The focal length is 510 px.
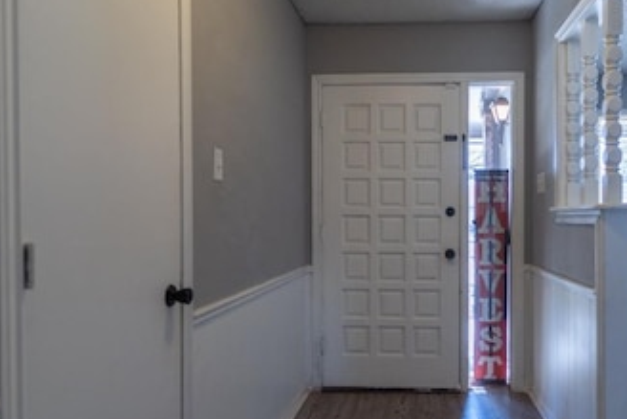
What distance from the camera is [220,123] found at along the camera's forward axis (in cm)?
210

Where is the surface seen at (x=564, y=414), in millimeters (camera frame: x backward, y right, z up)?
(-2389, 1285, -1043)

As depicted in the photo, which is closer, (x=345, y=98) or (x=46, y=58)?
(x=46, y=58)

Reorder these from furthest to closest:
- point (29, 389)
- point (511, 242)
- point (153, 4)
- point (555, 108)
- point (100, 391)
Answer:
point (511, 242)
point (555, 108)
point (153, 4)
point (100, 391)
point (29, 389)

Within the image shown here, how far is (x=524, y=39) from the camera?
3.24 metres

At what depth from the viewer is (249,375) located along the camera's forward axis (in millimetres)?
2338

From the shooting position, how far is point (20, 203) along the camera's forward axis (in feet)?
3.55

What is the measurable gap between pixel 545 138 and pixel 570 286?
3.23 ft

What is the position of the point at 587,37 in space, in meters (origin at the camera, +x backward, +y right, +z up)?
(-2.26, 1.33, 0.83)

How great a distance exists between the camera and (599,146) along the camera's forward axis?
7.37 feet

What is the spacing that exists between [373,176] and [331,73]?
0.77 metres

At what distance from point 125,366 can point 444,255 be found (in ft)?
7.71

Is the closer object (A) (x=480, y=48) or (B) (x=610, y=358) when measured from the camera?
(B) (x=610, y=358)

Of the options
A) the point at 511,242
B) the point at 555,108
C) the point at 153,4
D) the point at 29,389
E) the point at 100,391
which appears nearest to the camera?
the point at 29,389

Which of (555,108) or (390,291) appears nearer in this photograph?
(555,108)

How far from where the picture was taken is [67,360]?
1223 millimetres

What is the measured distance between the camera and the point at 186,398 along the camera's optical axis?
5.72 feet

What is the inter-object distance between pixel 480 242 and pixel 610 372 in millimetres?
1613

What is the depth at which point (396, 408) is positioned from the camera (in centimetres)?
307

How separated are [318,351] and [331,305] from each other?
1.06ft

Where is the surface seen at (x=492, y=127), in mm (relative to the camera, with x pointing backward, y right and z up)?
(-4440, 1659, 754)

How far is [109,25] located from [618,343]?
2062mm

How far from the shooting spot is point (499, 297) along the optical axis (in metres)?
3.39
